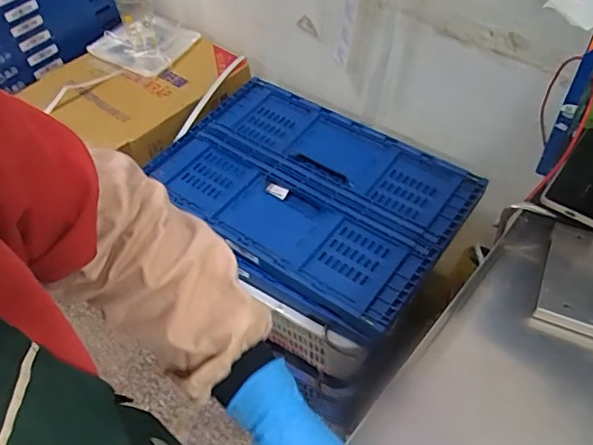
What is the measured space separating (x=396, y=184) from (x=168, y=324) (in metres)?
0.70

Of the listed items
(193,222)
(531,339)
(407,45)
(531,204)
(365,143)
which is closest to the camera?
(193,222)

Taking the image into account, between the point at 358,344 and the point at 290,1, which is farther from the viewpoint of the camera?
the point at 290,1

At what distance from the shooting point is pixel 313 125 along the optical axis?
112.8 centimetres

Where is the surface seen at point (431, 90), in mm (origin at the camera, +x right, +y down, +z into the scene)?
(265, -259, 1013)

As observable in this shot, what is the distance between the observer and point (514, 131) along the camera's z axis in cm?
94.8

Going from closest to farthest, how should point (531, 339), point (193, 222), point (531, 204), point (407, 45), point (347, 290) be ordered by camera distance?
point (193, 222)
point (531, 339)
point (531, 204)
point (347, 290)
point (407, 45)

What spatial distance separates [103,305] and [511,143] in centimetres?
81.1

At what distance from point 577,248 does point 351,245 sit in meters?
0.38

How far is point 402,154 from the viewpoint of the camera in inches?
41.50

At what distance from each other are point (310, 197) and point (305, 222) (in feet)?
0.19

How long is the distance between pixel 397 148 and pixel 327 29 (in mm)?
289

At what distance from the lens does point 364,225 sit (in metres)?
0.96

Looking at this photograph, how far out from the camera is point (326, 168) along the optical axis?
1.07m

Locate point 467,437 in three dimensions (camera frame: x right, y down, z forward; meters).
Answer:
(0.182, 0.229, 0.549)

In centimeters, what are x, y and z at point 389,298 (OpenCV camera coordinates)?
(15.4, 12.6, 85.8)

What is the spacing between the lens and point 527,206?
2.186 ft

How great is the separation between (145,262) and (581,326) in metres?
0.48

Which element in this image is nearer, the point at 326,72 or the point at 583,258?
the point at 583,258

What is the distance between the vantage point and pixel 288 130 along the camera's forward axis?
3.708 ft

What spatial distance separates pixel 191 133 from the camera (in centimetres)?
111.8

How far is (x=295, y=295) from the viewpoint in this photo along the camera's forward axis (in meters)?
0.90
